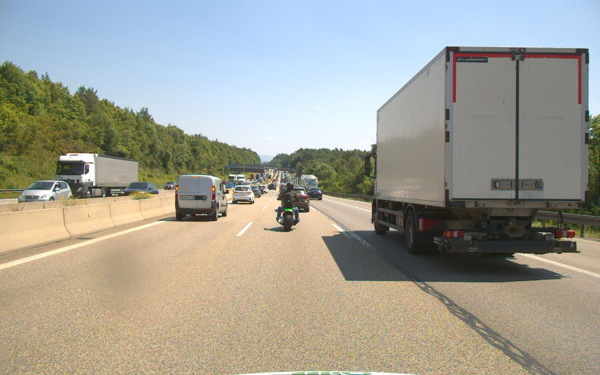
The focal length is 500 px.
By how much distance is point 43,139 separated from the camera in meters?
72.7

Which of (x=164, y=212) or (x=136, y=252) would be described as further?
(x=164, y=212)

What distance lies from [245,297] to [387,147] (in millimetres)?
8931

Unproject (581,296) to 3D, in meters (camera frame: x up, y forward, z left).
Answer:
(-1.57, 7.45, -4.08)

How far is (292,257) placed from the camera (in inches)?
436

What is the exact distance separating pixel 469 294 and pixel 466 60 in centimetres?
358

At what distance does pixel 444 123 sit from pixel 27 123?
247 feet

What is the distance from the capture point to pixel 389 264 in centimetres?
1020

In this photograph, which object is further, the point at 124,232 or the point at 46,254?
the point at 124,232

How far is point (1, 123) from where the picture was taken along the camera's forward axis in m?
61.5

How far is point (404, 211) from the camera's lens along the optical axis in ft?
43.6

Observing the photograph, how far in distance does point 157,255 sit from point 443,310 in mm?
6661

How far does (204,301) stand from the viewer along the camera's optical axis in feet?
22.0

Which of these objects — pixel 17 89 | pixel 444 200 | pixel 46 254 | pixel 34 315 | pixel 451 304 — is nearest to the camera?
pixel 34 315

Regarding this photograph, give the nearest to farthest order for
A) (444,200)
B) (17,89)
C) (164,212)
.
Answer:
1. (444,200)
2. (164,212)
3. (17,89)

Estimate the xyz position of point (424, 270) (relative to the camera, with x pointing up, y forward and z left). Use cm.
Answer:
(-156, 956, -226)

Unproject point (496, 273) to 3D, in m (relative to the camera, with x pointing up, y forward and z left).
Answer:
(-1.58, 9.40, -3.57)

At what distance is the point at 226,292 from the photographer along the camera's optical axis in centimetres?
723

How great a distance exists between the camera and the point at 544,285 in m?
8.21

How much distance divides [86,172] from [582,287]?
4338 centimetres

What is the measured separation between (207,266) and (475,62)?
5951mm

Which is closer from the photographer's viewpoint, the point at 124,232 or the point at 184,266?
the point at 184,266

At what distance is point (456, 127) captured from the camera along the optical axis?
27.8 ft
